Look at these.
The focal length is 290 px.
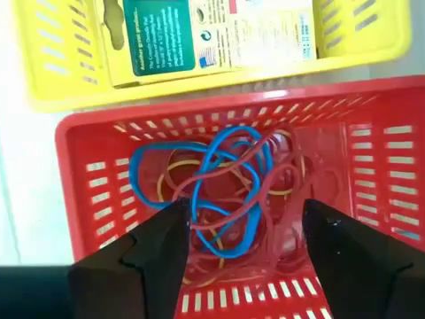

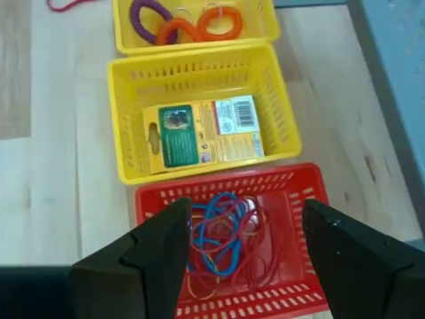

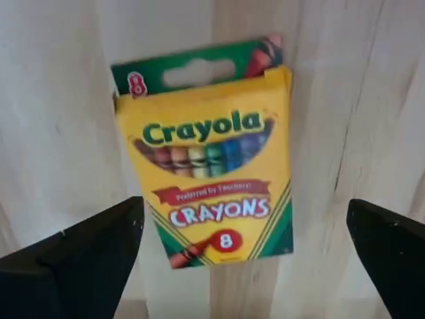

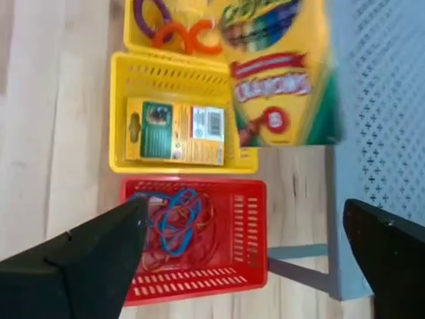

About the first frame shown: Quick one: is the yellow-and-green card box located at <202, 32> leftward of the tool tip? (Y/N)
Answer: Y
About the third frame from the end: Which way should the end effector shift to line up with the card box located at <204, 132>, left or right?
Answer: left
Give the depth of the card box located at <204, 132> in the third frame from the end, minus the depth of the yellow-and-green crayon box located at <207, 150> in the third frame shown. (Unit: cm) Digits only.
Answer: 15.7
